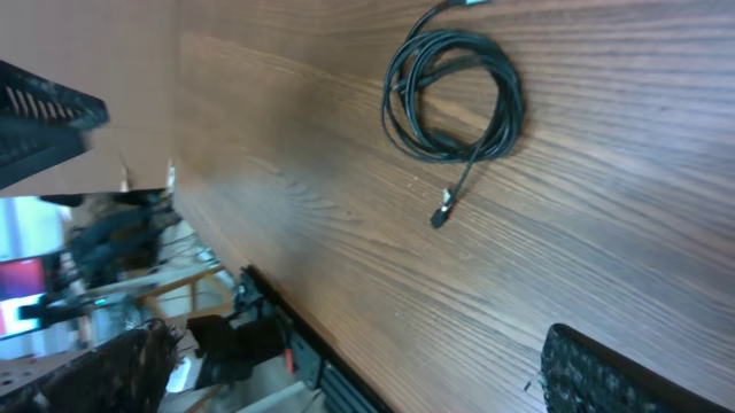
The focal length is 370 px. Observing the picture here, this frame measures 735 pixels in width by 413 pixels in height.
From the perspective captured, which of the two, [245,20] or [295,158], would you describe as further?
[245,20]

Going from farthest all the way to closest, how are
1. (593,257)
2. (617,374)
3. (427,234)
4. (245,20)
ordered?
(245,20), (427,234), (593,257), (617,374)

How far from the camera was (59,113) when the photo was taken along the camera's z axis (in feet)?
0.676

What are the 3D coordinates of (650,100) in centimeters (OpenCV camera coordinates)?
(19.5, -7.1, 25.1)

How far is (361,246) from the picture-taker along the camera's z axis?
0.467m

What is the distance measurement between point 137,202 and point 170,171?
2.727 metres

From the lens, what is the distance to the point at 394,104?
40.8cm

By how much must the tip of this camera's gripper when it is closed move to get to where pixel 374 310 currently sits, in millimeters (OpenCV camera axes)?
(14, 95, 366)

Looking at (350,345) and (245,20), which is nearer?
(350,345)

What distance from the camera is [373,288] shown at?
0.458m

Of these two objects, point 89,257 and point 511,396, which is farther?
point 89,257

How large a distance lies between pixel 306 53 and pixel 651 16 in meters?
0.383

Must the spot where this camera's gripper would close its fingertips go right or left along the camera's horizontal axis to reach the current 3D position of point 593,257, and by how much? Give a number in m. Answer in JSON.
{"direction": "right", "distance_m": 0.177}

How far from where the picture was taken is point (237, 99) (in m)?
0.653

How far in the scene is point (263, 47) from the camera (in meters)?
0.578

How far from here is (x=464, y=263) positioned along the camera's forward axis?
1.199 ft

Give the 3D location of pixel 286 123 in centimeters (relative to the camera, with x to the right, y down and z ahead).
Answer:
(-11.5, -12.2, 55.5)

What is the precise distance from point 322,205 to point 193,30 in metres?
0.517

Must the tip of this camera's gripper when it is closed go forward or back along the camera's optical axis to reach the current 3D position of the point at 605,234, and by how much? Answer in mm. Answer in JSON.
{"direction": "forward", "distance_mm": 183}

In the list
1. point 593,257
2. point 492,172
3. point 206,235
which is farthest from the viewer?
point 206,235

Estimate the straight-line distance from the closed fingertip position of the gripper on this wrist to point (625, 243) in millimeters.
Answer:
259

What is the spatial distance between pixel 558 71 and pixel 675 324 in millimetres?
199

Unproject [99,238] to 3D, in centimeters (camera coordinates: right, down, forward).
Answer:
(-210.6, 26.4, 293.8)

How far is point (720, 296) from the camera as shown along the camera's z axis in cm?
23.7

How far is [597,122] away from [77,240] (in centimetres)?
354.4

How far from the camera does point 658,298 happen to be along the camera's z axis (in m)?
0.259

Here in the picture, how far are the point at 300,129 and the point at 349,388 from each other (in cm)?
35.7
